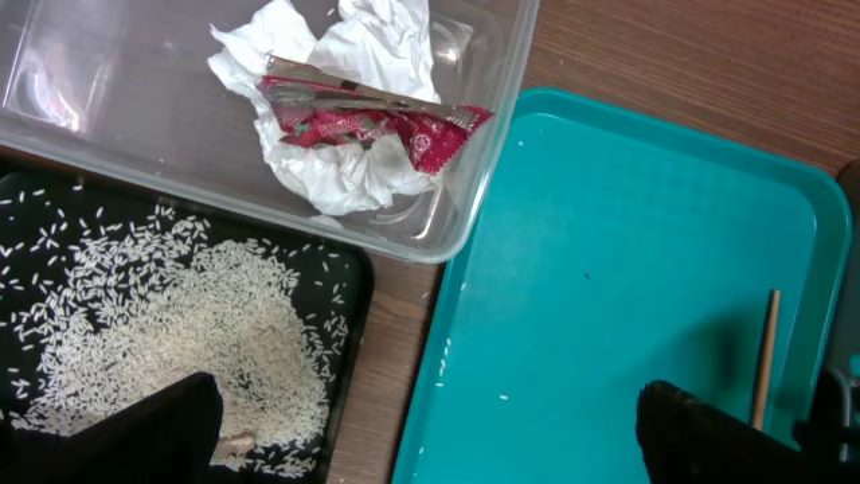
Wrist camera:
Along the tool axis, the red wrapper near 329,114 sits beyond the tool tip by nineteen centimetres.
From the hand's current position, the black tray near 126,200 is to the left.
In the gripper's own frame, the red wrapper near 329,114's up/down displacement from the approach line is three centimetres up.
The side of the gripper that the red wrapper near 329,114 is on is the left.
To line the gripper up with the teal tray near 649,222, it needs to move seventeen centimetres right.
